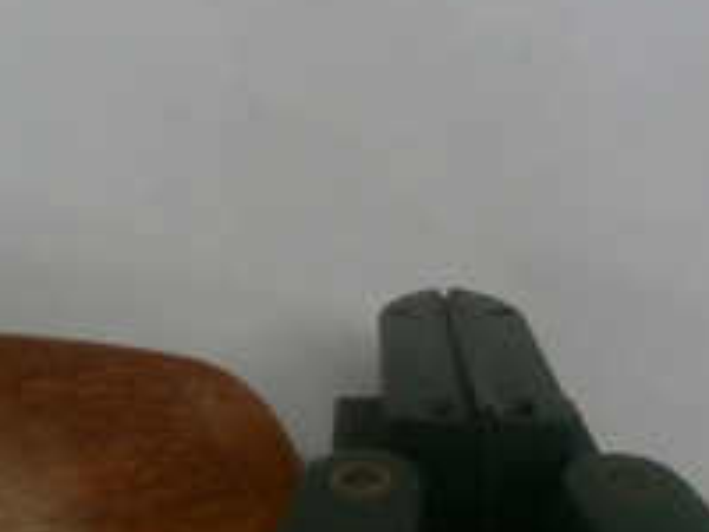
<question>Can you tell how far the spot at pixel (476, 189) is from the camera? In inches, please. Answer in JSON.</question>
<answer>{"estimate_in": 5.3}</answer>
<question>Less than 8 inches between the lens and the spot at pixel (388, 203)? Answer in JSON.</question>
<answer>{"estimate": true}</answer>
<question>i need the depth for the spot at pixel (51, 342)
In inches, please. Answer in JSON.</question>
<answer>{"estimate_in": 3.6}</answer>
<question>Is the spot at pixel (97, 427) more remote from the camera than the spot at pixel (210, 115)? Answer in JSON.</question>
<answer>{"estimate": false}</answer>
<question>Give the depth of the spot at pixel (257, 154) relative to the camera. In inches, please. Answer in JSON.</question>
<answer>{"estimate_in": 5.3}</answer>
